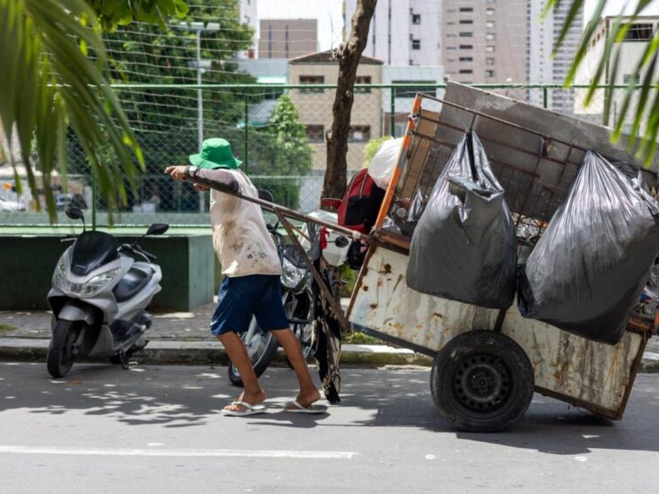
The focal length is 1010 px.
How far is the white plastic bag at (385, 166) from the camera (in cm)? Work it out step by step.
Opposite edges: (400, 137), (382, 189)
Physical size: about 35.2 cm
Size in the image = sqrt((400 - 382)^2 + (189 - 137)^2) = 55 px
Distance = focal length * physical size / size in the image = 1010 * 35.2 / 55 = 646.4 cm
